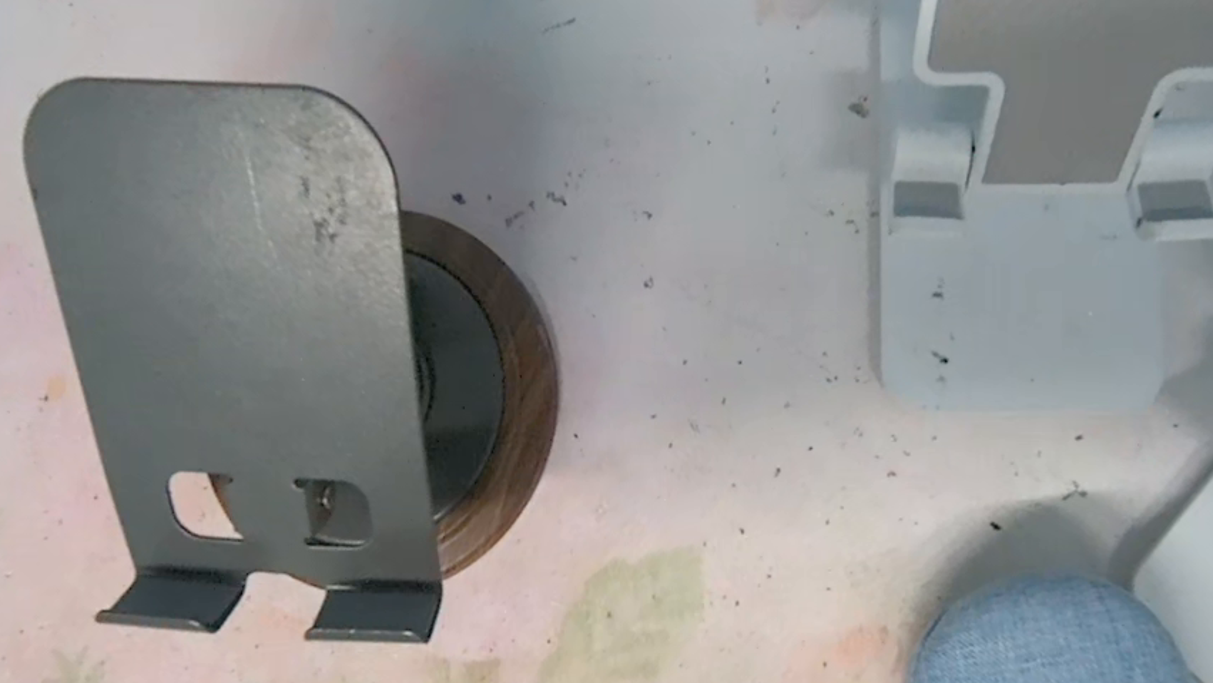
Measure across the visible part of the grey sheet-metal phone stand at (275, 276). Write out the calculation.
Actual size ≈ 9.1 cm
Endpoints: (275, 87), (275, 571)
Size in pixels = 571 − 87 = 484 px
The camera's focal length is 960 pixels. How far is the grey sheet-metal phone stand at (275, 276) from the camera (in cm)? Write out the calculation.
Distance = focal length × actual size / size in pixels = 960 × 9.1 / 484 = 18.0 cm
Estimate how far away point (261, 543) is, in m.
0.200
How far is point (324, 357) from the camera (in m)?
0.179
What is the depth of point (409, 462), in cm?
19.0
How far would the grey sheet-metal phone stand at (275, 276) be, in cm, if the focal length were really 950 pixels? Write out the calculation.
Distance = focal length × actual size / size in pixels = 950 × 9.1 / 484 = 17.9 cm
